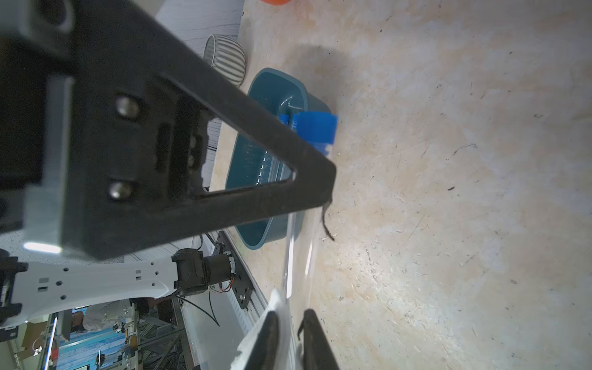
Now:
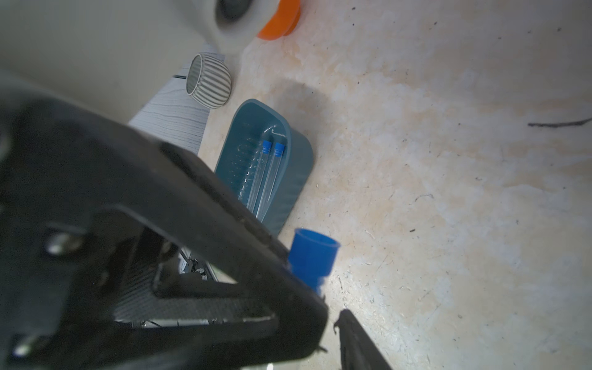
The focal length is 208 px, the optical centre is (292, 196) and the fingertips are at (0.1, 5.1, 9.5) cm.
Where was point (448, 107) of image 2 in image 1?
[495, 34]
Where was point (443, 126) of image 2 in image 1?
[488, 60]
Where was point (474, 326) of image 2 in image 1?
[533, 291]
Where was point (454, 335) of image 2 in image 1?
[507, 303]
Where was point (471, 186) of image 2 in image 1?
[528, 126]
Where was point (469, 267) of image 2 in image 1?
[526, 223]
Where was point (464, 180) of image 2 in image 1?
[518, 120]
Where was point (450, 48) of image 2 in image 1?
out of view
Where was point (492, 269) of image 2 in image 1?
[558, 223]
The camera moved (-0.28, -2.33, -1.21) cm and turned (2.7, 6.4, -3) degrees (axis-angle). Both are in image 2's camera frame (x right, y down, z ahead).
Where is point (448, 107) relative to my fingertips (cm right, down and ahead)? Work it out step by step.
Same point in image 1: (495, 34)
Lens distortion: small, but non-square pixels can throw off triangulation
Depth by eye ≈ 19.9 cm
Right of the camera ≈ 15.1 cm
Down from the camera ≈ -8.0 cm
From the fingertips = (right, down, depth) - fingertips = (15.1, -8.0, 19.9) - (0.1, 5.1, 9.5) = (15.0, -13.1, 10.4) cm
Would the fingertips close on that exact spot? no
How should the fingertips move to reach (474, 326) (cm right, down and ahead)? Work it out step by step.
Same point in image 1: (533, 291)
Lens distortion: small, but non-square pixels can throw off triangulation
Depth by eye ≈ 17.6 cm
Right of the camera ≈ 15.5 cm
Down from the camera ≈ 10.3 cm
From the fingertips = (right, down, depth) - fingertips = (15.5, 10.3, 17.6) - (0.1, 5.1, 9.5) = (15.4, 5.2, 8.1) cm
Would the fingertips close on that exact spot? no
